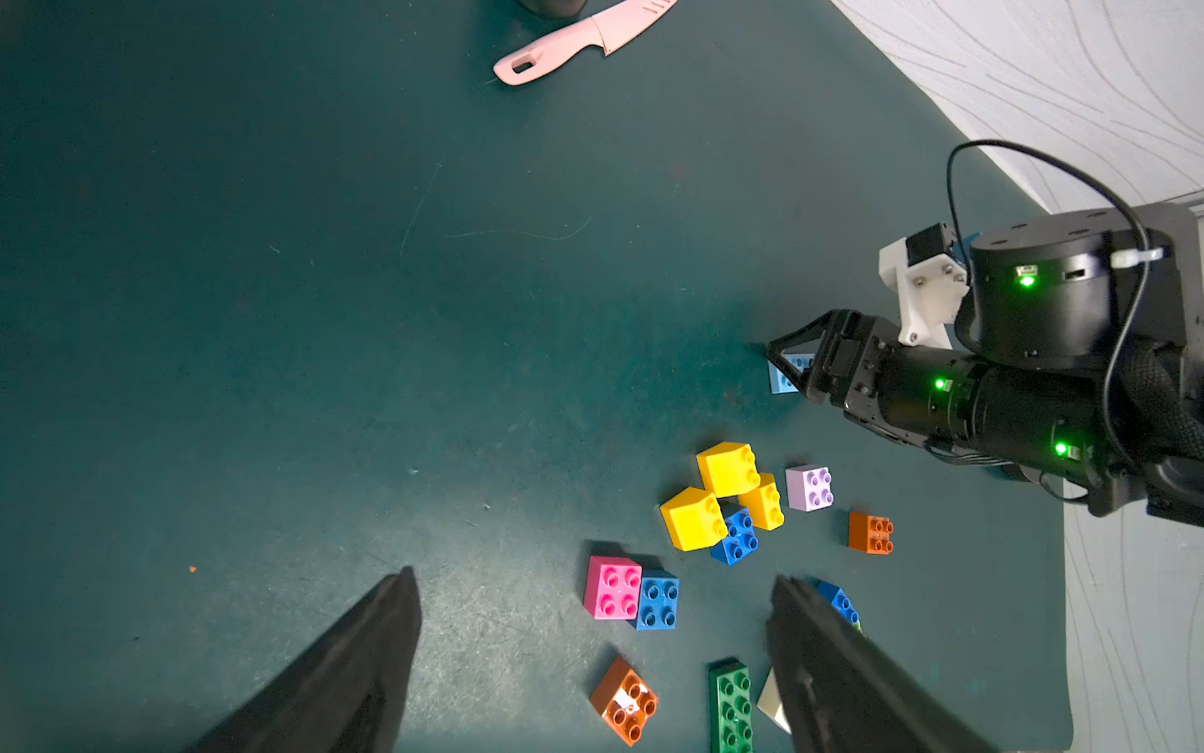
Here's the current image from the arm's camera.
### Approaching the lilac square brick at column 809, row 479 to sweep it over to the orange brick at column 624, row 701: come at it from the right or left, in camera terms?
right

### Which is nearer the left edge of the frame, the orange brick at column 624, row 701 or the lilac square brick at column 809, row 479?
the orange brick

